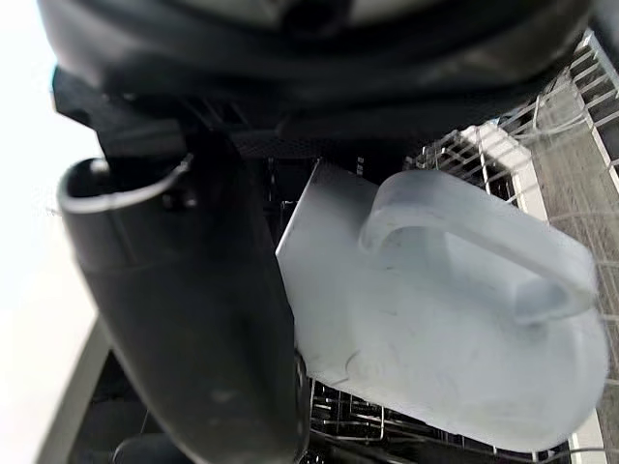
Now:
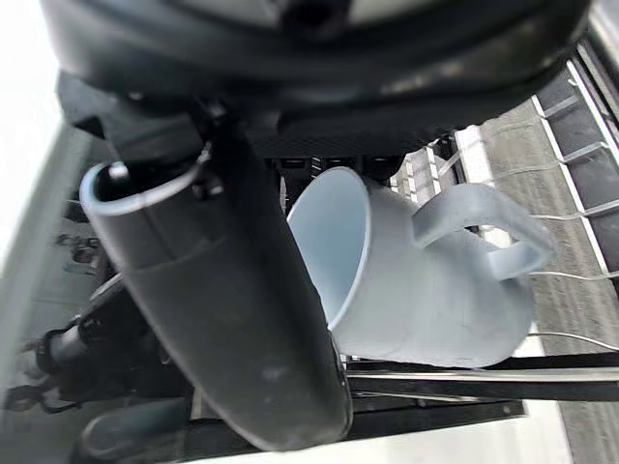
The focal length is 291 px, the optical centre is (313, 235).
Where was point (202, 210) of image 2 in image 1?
on the gripper
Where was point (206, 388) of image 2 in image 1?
on the gripper
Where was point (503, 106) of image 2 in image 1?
on the gripper
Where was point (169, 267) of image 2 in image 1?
on the gripper
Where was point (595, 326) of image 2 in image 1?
out of view
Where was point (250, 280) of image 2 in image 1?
on the gripper
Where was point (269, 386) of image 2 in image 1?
on the gripper
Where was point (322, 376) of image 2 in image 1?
on the gripper
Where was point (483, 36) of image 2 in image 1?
on the gripper
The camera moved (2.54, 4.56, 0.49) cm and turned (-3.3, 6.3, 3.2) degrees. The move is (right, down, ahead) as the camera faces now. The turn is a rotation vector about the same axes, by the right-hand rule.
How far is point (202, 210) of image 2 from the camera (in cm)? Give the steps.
In image 1: it moves with the camera, so can't triangulate
Estimated depth: about 5.0 cm
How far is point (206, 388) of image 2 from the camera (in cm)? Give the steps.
In image 1: it moves with the camera, so can't triangulate
Estimated depth: about 6.8 cm
